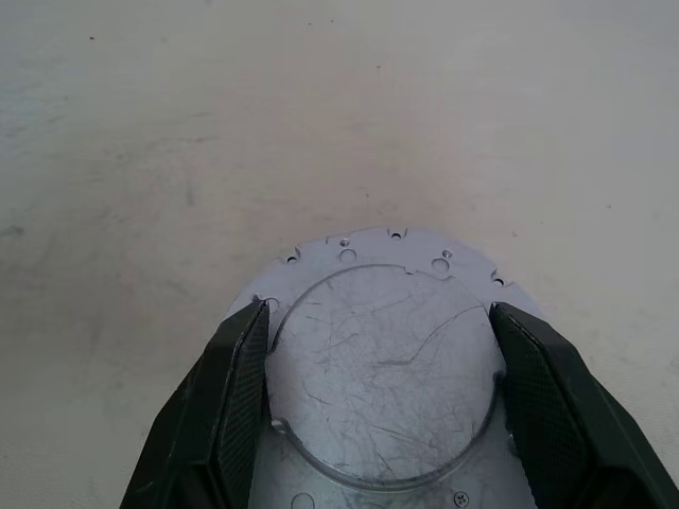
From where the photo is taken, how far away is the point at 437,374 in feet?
0.30

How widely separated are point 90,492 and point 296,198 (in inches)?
4.48

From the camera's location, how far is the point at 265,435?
0.09 metres

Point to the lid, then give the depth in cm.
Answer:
(382, 362), 9.2 cm

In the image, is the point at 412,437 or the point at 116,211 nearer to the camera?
the point at 412,437

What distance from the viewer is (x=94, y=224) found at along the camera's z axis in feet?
0.52

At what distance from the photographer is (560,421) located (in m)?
0.07

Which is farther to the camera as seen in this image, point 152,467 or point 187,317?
point 187,317

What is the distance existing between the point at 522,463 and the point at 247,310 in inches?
2.64

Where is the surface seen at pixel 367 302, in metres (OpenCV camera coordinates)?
(0.008, 0.012, 0.101)

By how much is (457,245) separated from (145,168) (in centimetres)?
13.2

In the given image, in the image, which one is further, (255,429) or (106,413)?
(106,413)

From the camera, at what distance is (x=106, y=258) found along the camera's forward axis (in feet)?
0.49

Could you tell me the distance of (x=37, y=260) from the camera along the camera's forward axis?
0.15 metres

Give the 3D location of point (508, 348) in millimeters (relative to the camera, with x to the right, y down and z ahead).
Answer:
(39, 21, 93)

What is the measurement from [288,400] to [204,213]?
0.09m

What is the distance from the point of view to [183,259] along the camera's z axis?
5.85 inches

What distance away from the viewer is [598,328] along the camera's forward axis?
133 millimetres
